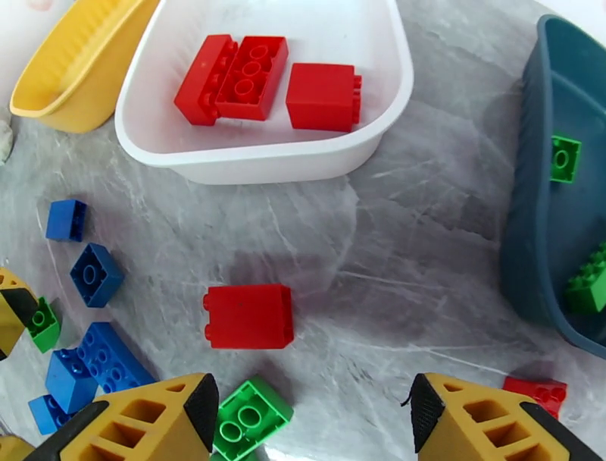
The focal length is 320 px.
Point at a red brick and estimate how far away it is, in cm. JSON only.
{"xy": [248, 315], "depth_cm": 15.0}
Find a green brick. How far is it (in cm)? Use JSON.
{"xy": [250, 421], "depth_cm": 14.8}
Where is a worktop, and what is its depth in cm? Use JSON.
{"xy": [424, 250], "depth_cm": 17.9}
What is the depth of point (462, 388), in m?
0.075
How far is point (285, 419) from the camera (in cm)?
14.4
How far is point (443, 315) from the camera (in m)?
0.170
